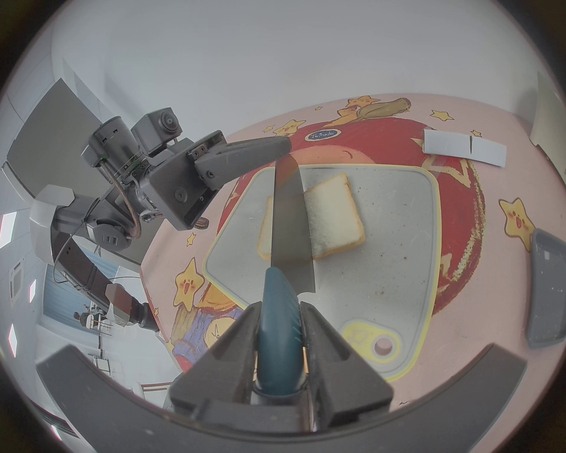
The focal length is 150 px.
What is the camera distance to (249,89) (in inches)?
13.57

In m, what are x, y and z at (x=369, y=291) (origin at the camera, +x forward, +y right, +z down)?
(0.102, 0.066, 0.050)

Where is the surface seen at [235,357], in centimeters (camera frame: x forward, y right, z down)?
(4.6, -1.8, 5.0)

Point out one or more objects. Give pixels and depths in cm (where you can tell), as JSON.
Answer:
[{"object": "folded white card", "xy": [465, 148]}, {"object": "pale cutting board", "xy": [389, 247], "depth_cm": 11.0}, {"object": "grey rectangular plate", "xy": [548, 290]}]

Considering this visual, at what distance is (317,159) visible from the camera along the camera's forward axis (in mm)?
211

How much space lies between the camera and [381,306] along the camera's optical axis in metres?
0.093

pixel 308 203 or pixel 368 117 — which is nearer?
pixel 308 203

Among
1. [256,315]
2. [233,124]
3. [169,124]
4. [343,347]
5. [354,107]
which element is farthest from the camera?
[233,124]

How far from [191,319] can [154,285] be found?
0.182 m

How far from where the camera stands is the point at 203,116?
489mm

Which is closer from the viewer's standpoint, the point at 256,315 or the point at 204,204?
the point at 256,315

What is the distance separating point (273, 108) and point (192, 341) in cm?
55.8

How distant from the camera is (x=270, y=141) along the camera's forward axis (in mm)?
99

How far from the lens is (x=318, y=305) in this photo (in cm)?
11.5

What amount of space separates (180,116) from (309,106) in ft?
1.943

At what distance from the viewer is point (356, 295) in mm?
105

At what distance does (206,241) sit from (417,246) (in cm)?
27.6

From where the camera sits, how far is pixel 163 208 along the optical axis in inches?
3.58
